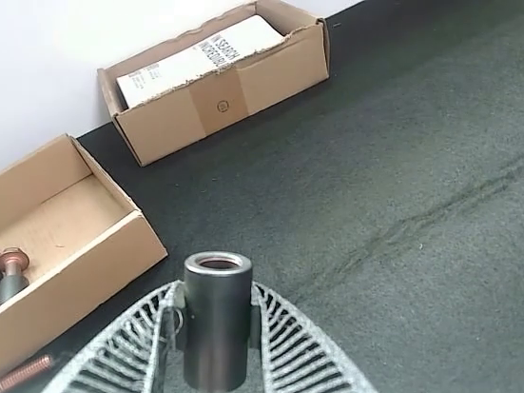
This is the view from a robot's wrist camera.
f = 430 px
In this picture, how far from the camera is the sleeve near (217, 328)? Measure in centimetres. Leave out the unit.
12.0
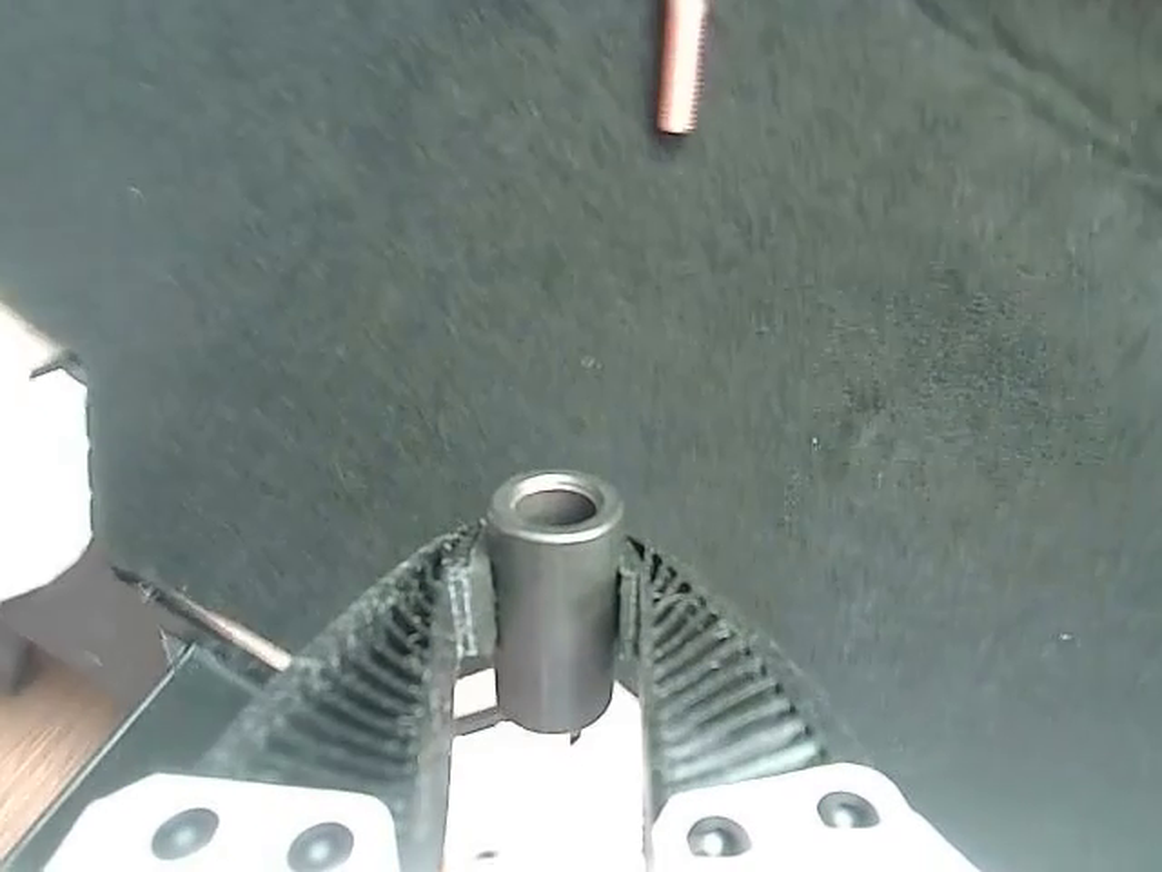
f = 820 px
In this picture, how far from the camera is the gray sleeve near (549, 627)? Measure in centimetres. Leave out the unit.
12.3
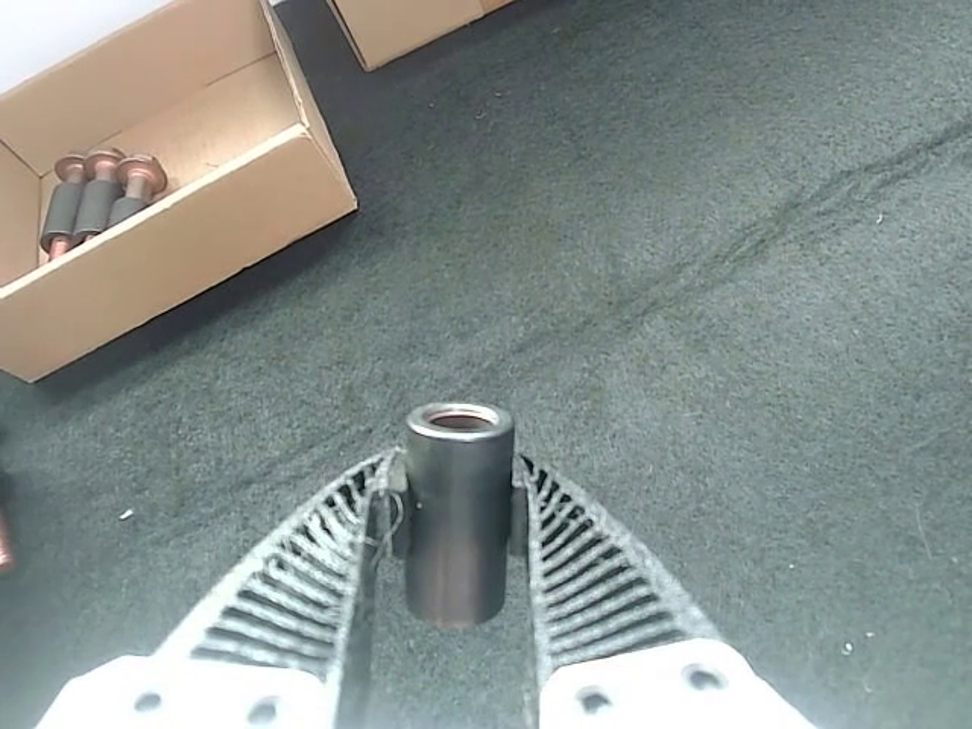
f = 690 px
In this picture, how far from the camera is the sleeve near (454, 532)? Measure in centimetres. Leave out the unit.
12.0
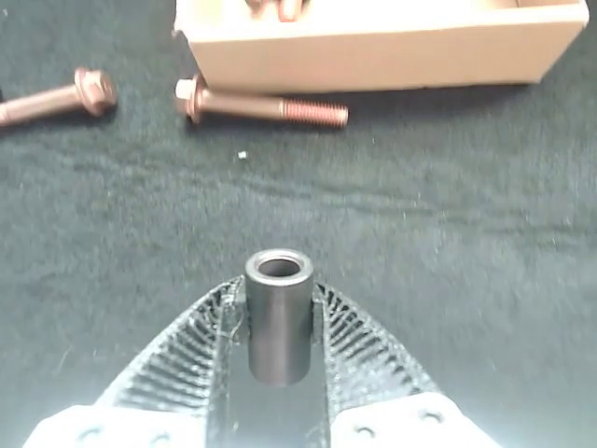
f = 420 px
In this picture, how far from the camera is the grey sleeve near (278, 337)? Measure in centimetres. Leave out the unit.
12.0
